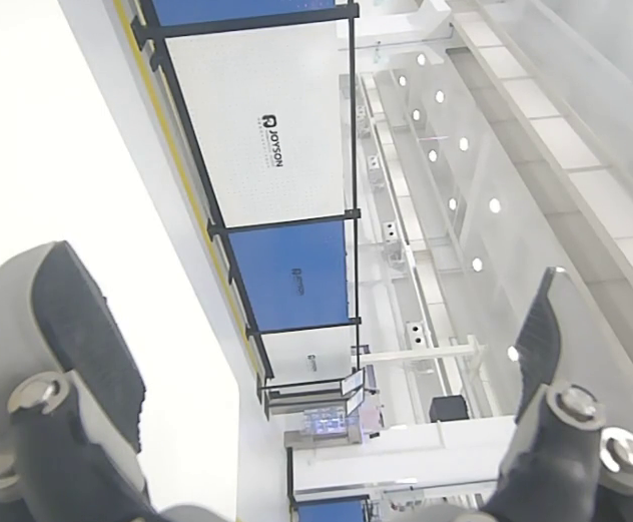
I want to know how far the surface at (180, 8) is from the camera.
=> About 208.4 centimeters
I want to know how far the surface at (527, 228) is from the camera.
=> About 534.1 centimeters
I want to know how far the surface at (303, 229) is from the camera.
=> About 277.8 centimeters
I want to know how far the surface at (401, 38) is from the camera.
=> About 605.3 centimeters
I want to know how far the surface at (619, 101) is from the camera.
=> About 423.9 centimeters
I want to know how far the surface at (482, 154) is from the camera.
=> About 599.5 centimeters
